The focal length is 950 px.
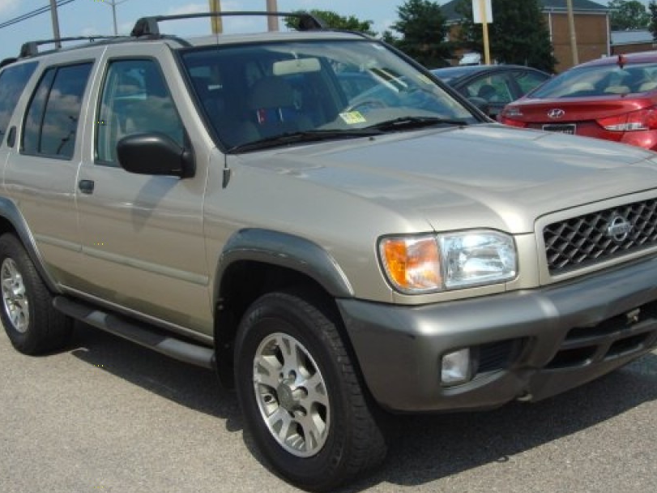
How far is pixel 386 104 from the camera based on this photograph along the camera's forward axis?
485cm

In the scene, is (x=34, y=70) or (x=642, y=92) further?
(x=642, y=92)

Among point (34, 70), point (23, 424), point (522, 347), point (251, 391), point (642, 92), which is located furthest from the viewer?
point (642, 92)

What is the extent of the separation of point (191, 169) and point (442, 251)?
55.9 inches

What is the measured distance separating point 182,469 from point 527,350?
1.70 m

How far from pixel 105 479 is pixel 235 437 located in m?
0.66

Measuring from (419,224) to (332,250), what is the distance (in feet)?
1.16

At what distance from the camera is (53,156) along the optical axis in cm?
553

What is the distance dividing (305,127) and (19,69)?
2750 millimetres

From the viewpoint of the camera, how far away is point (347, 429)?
352 cm

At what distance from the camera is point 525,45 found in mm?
60494

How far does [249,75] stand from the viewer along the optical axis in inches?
181

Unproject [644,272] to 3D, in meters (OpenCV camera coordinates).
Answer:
(1.23, 0.10, 3.66)

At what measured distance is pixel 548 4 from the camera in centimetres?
7526

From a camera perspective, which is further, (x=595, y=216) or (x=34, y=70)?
(x=34, y=70)

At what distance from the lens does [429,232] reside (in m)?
3.33

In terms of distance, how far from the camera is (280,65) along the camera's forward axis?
15.6ft

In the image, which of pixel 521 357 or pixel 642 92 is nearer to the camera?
pixel 521 357

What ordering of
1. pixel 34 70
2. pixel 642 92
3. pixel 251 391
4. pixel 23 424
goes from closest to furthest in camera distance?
1. pixel 251 391
2. pixel 23 424
3. pixel 34 70
4. pixel 642 92

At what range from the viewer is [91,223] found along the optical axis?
506 cm

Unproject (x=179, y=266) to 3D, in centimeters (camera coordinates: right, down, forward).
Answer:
(-69, 9, 439)

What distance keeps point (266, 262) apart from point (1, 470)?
5.47 ft

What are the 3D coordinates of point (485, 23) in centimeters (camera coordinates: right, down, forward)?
(324, -458, 1953)
